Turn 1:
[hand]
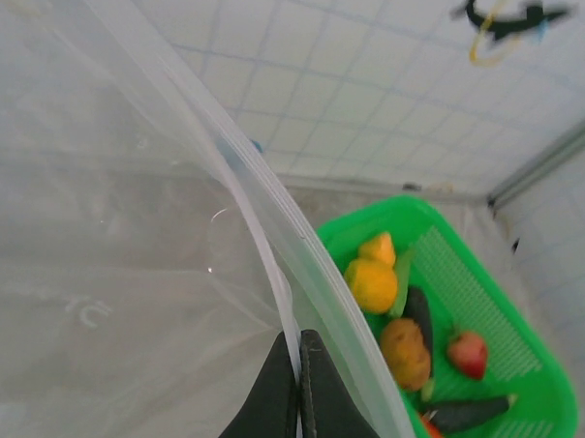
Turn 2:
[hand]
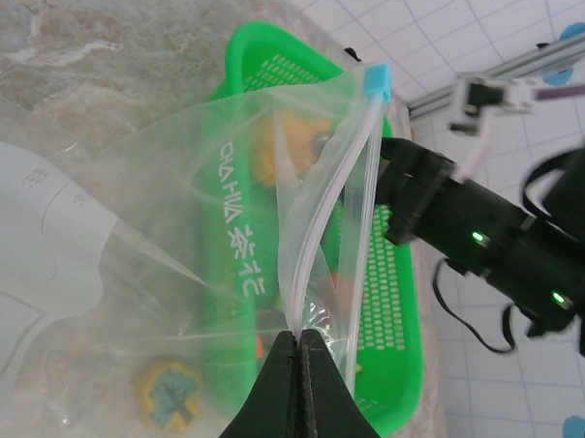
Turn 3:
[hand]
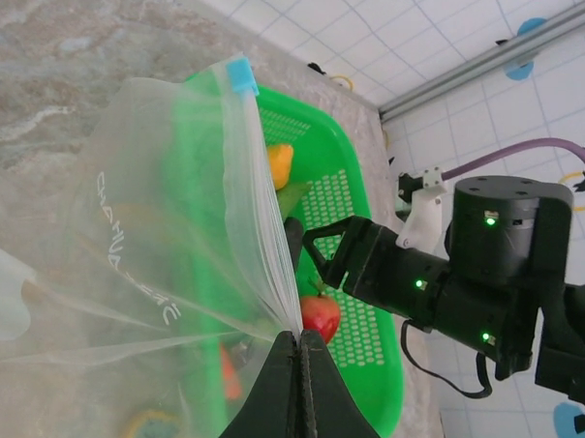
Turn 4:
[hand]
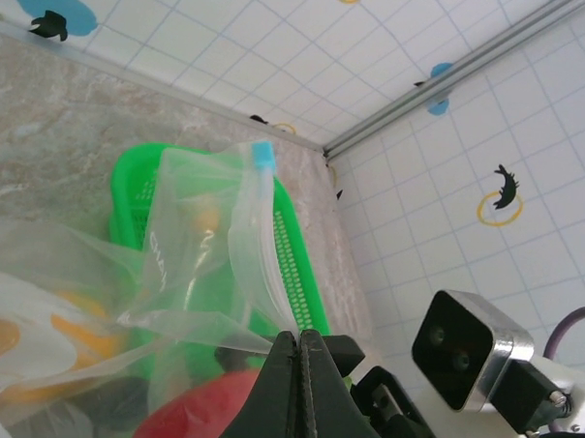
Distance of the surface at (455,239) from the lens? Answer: About 76cm
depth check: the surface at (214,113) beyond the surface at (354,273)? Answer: No
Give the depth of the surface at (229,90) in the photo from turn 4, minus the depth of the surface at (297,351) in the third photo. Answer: 61cm
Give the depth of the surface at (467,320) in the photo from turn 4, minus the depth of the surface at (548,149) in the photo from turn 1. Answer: -60cm
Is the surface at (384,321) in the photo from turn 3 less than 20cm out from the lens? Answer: No
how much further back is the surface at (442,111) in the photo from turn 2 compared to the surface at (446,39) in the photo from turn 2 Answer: About 17cm
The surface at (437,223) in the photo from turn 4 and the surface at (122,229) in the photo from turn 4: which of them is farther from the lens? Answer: The surface at (437,223) in the photo from turn 4
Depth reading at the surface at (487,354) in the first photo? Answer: About 55cm
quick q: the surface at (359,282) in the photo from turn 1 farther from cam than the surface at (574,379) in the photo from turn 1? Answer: No
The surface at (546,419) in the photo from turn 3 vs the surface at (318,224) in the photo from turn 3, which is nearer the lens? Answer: The surface at (318,224) in the photo from turn 3
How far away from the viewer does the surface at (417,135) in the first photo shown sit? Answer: About 66cm
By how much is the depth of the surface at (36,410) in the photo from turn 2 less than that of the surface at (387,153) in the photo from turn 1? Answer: 45cm
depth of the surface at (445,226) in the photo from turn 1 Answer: About 58cm
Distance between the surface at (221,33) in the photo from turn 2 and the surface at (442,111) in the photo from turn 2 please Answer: About 58cm
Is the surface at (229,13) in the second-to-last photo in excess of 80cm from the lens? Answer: No
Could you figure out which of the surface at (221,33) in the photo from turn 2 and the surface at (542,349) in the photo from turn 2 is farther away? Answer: The surface at (542,349) in the photo from turn 2
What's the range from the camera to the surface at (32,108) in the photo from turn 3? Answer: About 32cm
